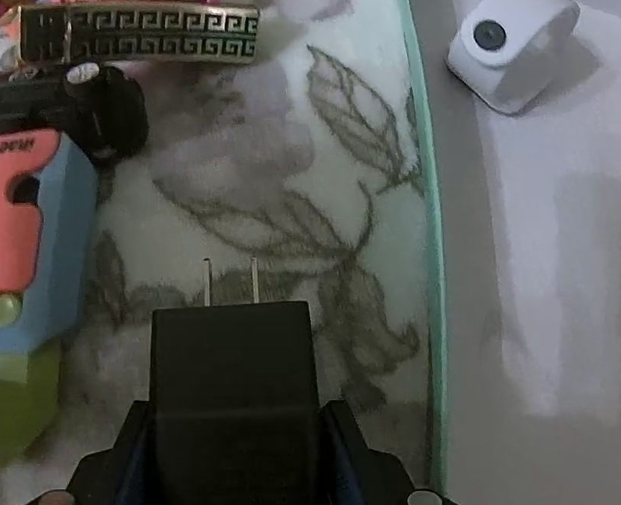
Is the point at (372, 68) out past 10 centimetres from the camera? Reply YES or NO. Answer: YES.
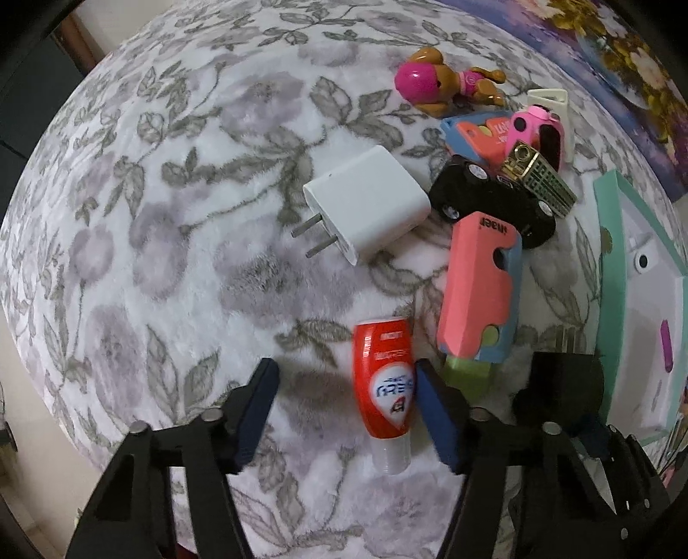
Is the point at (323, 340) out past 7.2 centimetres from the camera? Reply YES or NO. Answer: YES.
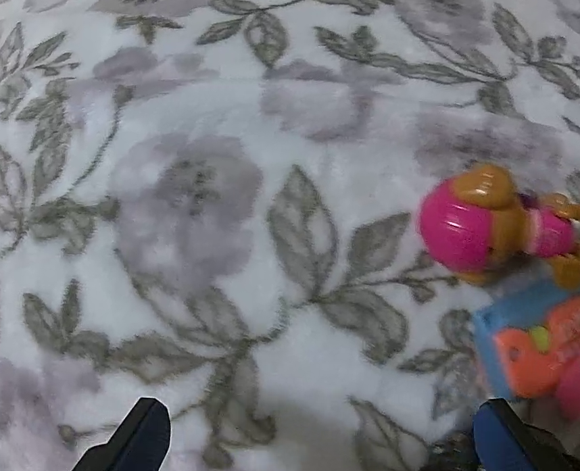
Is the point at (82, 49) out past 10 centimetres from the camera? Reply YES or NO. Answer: YES.
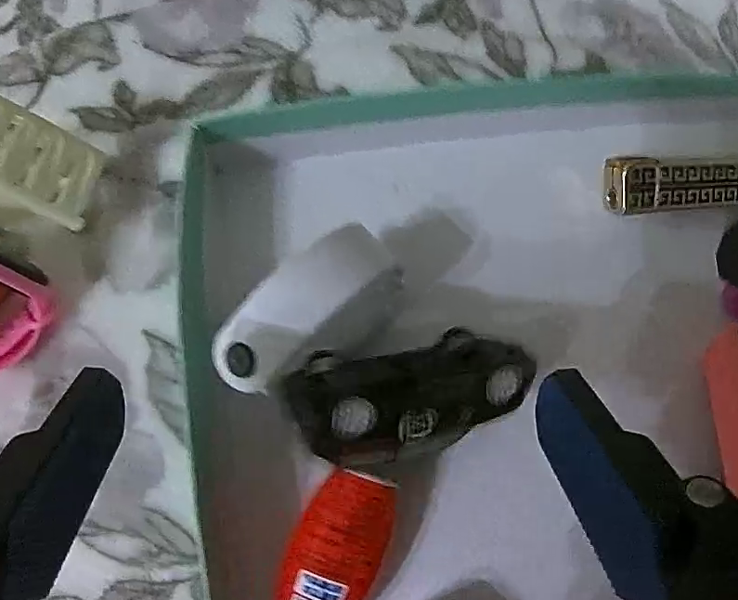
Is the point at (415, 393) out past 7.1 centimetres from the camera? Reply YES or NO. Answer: YES.
